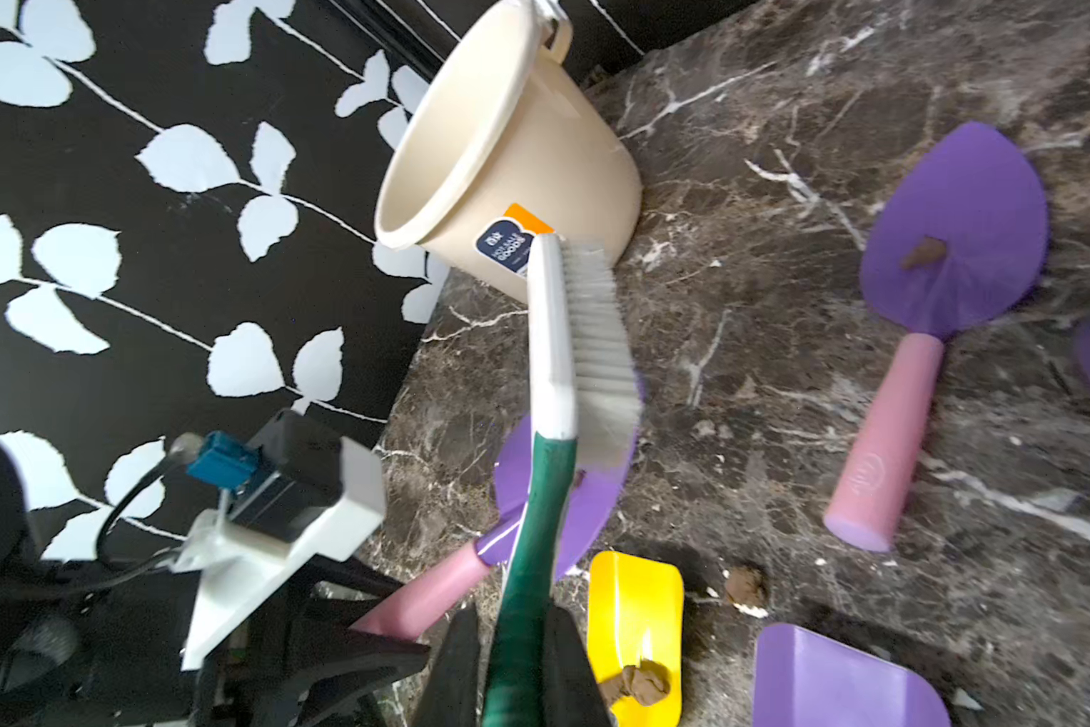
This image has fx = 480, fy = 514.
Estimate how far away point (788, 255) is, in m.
0.321
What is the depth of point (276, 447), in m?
0.162
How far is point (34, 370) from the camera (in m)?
0.541
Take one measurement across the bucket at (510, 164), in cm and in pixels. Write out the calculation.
Physical span ≈ 23.6 cm
Opposite edges: (420, 105), (640, 195)
Apparent span = √((640 − 420)² + (195 − 105)²) = 238 px
